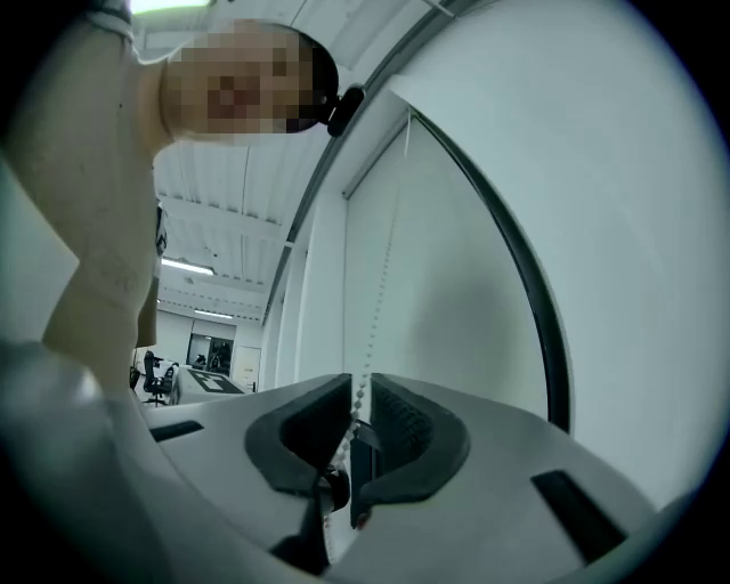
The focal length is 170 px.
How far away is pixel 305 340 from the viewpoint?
0.727 m

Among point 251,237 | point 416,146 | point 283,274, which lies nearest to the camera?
point 416,146

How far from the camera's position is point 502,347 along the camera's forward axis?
20.8cm

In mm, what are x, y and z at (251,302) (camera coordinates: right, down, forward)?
(-2949, 352, 4162)

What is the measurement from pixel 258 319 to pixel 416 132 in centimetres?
647.2

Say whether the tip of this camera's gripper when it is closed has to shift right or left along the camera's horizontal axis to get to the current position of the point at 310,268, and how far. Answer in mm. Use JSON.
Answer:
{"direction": "left", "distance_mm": 257}

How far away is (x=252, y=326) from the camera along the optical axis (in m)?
5.428

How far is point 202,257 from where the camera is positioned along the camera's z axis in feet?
7.536

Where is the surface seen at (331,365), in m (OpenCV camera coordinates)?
(-0.139, 0.347, 0.745)

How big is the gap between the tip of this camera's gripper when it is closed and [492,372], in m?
0.239

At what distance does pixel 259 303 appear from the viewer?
4.251 metres

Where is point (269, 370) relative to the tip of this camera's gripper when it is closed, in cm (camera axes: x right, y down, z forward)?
(-162.4, 137.6, 258.7)

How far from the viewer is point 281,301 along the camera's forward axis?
3.250 meters

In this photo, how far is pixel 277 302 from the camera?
3228mm

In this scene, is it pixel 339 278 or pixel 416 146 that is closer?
pixel 416 146

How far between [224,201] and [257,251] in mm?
926

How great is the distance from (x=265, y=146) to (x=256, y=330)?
586.3cm

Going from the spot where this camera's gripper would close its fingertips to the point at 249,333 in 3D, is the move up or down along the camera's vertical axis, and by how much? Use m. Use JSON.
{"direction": "down", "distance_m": 1.476}

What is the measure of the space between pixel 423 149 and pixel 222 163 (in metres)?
1.717

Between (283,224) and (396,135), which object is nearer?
(396,135)

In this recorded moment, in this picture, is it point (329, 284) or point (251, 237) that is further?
point (251, 237)

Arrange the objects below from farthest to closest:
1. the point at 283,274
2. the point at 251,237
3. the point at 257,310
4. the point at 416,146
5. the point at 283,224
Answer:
the point at 257,310 → the point at 283,274 → the point at 251,237 → the point at 283,224 → the point at 416,146

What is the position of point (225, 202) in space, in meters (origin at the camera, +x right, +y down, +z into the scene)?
(-1.514, -0.969, 1.499)

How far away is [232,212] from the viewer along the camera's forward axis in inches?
63.54

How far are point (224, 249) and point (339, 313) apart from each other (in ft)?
8.177

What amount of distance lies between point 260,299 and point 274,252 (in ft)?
7.256

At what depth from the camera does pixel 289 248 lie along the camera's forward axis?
80.99 inches
